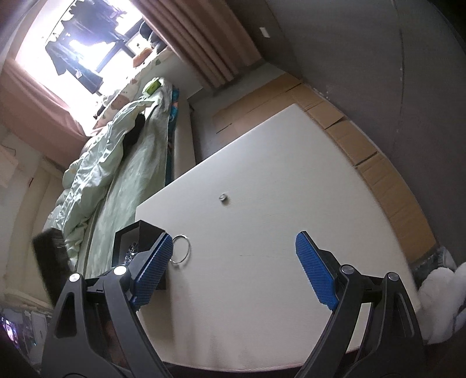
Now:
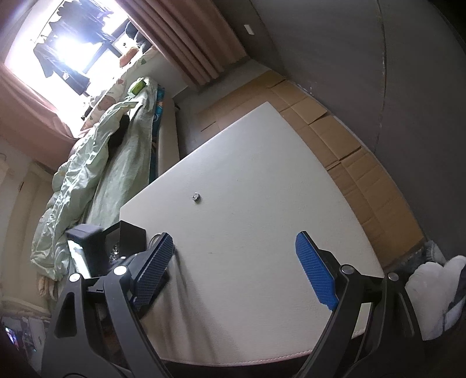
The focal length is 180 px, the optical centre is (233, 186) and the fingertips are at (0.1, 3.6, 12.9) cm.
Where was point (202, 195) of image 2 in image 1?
[230, 196]
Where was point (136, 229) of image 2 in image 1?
[155, 229]
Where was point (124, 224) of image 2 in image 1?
[143, 223]
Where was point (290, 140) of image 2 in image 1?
[321, 141]
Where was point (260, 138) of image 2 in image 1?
[290, 139]
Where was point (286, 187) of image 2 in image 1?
[319, 189]
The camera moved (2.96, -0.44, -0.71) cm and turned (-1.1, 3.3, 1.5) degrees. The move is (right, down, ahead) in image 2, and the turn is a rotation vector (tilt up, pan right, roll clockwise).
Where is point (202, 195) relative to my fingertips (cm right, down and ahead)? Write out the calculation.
Same point in image 1: (230, 196)
Lens distortion: small
Without the rotation = (230, 196) rotated by (1.1, -3.3, -1.5) degrees = (220, 193)
Shift in x = 220 − 202 = 18 px
Pixels from centre = 220 − 233 = -13 px
Depth = (focal length × move right − pixels from centre × move ahead) ÷ shift = (180 × 2.96 − (-13) × (-0.71)) ÷ 18 = (532.8 − 9.23) ÷ 18 = 523.57 ÷ 18 = 29.1 cm
Right of the camera ≈ -5.2 cm
Down from the camera ≈ 1.5 cm
Offset = (right, down, depth) − fingertips = (-5.2, 1.5, 29.1) − (0.1, 3.6, 12.9) = (-5.3, -2.1, 16.2) cm
Between the fingers? no
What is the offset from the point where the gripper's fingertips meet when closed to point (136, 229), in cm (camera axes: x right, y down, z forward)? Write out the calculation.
Same point in image 1: (155, 229)
Lens distortion: too large to triangulate
Depth ≈ 29.8 cm
Right of the camera ≈ -18.6 cm
Down from the camera ≈ 8.3 cm
Offset = (right, down, depth) − fingertips = (-18.6, 8.3, 29.8) − (0.1, 3.6, 12.9) = (-18.7, 4.7, 16.9) cm
Between the fingers? no
